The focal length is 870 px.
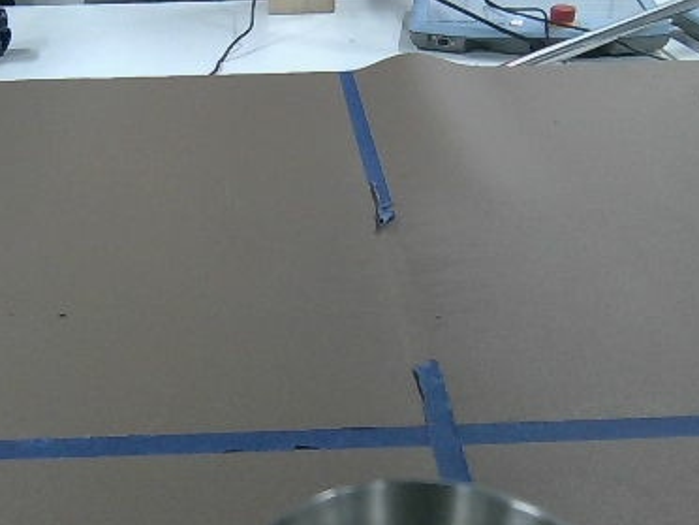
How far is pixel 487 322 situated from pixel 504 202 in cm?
11.4

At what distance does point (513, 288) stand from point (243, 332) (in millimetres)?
119

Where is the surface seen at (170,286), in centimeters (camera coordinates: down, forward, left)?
(1.1, 37.9, 7.9)

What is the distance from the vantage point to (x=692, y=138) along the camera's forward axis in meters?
0.53

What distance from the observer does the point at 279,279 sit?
1.270ft

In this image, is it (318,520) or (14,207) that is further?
(14,207)

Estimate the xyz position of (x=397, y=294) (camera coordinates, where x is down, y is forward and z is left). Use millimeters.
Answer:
(14, 377, -20)

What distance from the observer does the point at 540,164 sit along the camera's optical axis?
0.50 metres

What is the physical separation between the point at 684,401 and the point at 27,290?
10.59 inches

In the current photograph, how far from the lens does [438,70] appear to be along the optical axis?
633 mm

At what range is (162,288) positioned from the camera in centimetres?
37.8

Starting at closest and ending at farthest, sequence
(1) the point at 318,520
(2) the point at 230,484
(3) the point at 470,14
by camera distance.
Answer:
(1) the point at 318,520 < (2) the point at 230,484 < (3) the point at 470,14

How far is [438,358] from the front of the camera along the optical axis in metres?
0.34

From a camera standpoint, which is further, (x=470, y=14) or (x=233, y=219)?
(x=470, y=14)

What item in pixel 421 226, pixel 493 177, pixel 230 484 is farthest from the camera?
pixel 493 177

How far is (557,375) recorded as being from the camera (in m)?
0.33

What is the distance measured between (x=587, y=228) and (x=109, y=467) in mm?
257

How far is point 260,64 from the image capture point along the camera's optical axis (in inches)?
39.71

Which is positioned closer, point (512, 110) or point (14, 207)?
point (14, 207)

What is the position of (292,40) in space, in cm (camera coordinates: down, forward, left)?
(-27.9, 110.1, 7.2)

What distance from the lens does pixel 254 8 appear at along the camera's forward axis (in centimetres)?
123.2

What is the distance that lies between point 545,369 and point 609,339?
0.04m

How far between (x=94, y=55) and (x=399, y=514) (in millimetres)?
1029
